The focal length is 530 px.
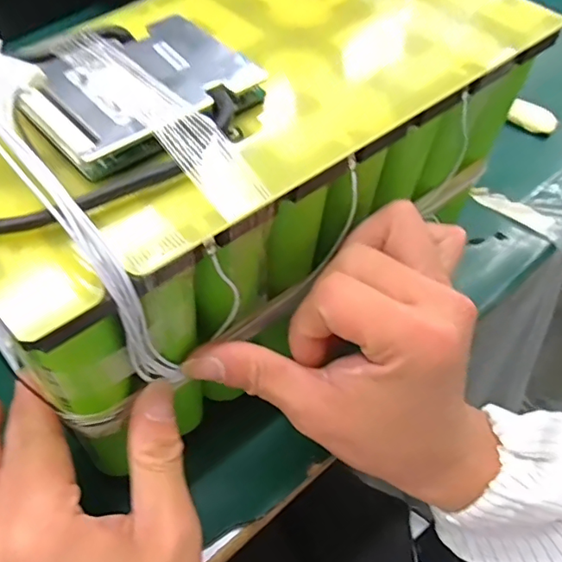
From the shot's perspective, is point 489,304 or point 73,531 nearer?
point 73,531

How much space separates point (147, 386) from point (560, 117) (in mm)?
421

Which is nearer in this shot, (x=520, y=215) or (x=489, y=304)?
(x=489, y=304)

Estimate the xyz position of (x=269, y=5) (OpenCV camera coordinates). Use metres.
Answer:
(-0.008, -0.125, 0.273)

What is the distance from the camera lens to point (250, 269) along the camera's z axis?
0.209 meters

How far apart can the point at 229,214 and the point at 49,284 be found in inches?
2.49

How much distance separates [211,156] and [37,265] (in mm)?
70

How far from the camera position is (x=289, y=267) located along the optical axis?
0.790ft

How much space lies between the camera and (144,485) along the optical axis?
0.632ft

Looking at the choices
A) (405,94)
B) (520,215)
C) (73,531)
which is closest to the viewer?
(73,531)

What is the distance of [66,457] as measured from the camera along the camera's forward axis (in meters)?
0.194

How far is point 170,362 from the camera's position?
0.210 meters

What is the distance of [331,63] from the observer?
0.796ft

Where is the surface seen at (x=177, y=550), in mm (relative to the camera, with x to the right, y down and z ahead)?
(-40, 103, 185)

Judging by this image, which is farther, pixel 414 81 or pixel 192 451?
pixel 192 451

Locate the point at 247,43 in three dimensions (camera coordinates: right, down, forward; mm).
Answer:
(-17, -101, 252)

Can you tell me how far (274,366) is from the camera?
215mm

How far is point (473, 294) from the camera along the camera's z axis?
14.21 inches

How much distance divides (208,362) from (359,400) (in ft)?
0.205

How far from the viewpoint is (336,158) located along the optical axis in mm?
211

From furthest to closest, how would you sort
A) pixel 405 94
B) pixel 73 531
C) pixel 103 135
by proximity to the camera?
pixel 405 94 → pixel 103 135 → pixel 73 531

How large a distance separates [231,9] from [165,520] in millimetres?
230

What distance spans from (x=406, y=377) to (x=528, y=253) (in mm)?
224
